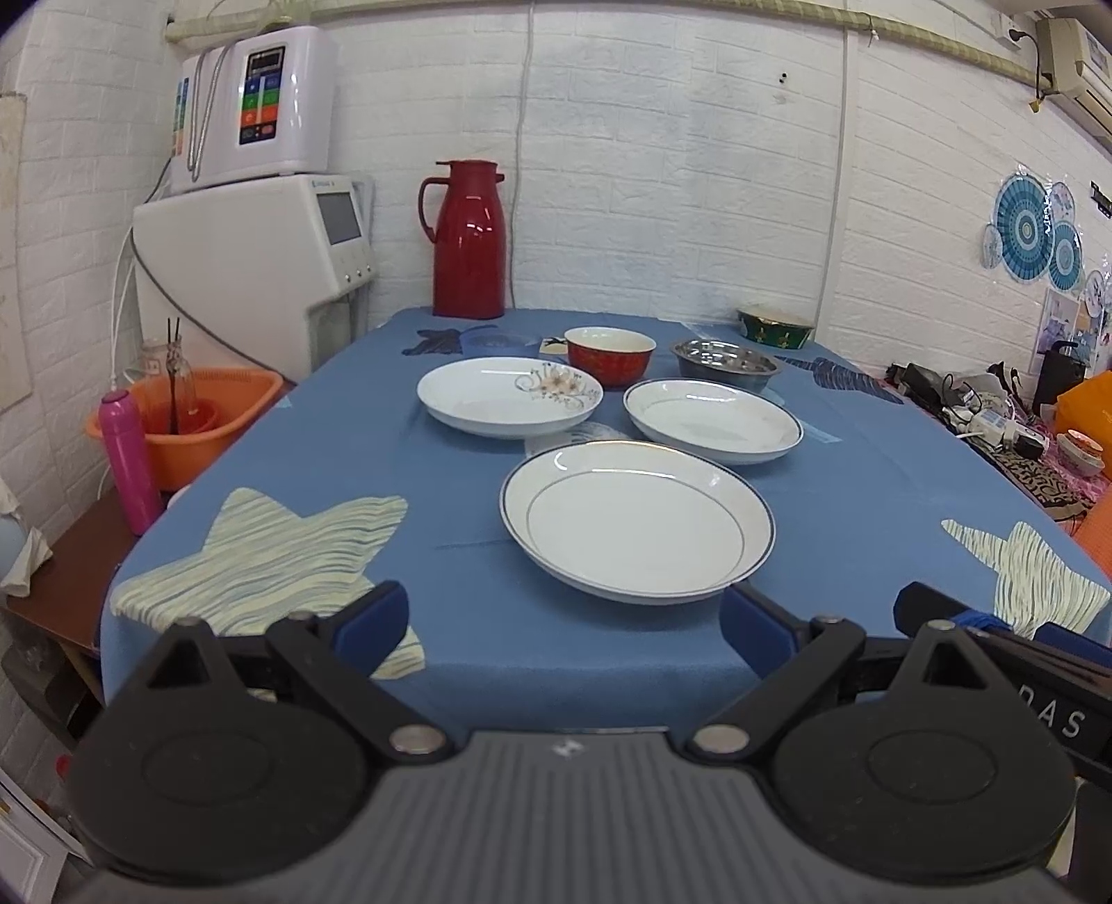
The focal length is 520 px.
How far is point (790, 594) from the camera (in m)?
0.30
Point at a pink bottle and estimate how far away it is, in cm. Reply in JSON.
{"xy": [129, 459], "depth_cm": 49.2}
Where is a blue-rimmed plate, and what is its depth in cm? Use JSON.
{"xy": [636, 522], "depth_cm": 35.1}
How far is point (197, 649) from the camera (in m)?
0.07
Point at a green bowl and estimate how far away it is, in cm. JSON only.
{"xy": [777, 327], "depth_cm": 89.2}
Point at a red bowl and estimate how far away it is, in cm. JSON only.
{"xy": [610, 355], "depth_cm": 56.0}
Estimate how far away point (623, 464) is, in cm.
40.4
